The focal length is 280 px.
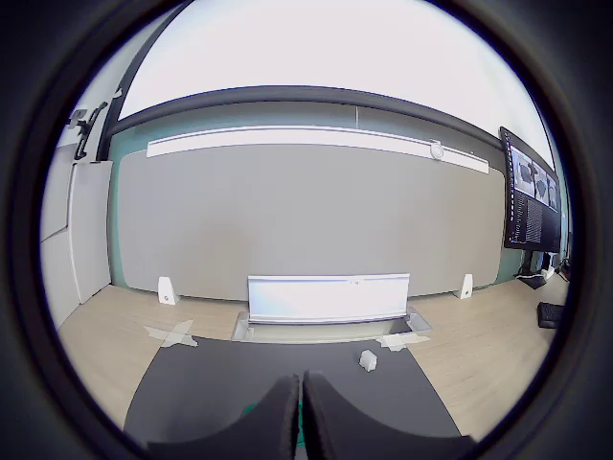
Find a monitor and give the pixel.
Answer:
(532, 197)

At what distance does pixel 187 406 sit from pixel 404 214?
0.509 metres

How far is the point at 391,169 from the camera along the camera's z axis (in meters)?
0.487

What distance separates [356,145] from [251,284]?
12.74 inches

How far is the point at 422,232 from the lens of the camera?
51.6cm

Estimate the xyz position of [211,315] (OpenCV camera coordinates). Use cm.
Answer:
(-18.8, 15.0, 47.0)

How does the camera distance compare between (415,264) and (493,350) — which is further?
(415,264)

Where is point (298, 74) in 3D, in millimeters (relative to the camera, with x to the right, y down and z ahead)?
(-25, -368, 495)

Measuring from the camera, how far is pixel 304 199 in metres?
0.486

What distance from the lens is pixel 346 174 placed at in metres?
0.483

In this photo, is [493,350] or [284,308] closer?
[493,350]

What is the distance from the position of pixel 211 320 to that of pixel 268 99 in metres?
0.457

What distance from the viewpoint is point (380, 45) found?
18.87 inches

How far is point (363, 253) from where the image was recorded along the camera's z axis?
0.513m

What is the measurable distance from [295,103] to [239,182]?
21.7cm

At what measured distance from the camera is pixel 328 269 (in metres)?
0.514

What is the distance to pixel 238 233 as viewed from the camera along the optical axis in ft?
1.600
